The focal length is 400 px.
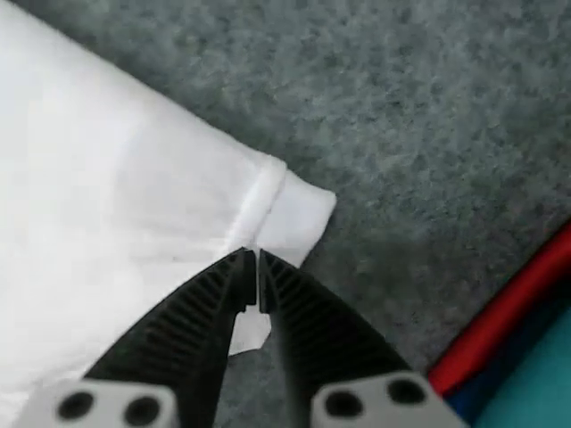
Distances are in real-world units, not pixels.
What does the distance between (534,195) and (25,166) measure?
169 mm

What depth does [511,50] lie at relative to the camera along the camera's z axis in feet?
0.42

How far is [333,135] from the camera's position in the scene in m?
0.14

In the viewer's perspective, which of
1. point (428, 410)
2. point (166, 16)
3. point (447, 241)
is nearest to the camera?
point (428, 410)

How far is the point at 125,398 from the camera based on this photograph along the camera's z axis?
73 mm

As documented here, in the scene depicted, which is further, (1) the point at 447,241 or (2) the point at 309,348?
(1) the point at 447,241

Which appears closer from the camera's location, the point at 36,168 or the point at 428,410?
the point at 428,410

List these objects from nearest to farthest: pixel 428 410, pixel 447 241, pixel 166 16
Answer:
pixel 428 410 < pixel 166 16 < pixel 447 241

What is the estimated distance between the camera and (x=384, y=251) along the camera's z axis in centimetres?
14.9

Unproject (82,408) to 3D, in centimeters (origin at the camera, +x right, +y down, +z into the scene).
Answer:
(-3.5, 3.6, 7.3)

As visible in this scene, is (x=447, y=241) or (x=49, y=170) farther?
(x=447, y=241)

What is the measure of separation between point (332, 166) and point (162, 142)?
56 mm

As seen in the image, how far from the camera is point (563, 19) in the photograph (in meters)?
0.12

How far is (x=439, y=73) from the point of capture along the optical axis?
0.13m

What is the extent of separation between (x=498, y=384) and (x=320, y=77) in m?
0.12

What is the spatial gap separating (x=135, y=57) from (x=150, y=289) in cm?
7.5

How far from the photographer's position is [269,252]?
0.14 m

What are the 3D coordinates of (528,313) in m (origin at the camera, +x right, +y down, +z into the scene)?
(0.091, 0.039, 0.149)

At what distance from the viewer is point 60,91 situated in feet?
0.38

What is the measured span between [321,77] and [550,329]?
11.3 centimetres

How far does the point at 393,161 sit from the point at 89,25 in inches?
4.14

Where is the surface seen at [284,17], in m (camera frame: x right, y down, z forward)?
(0.001, -0.058, 0.124)

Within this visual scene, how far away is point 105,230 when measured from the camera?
131mm
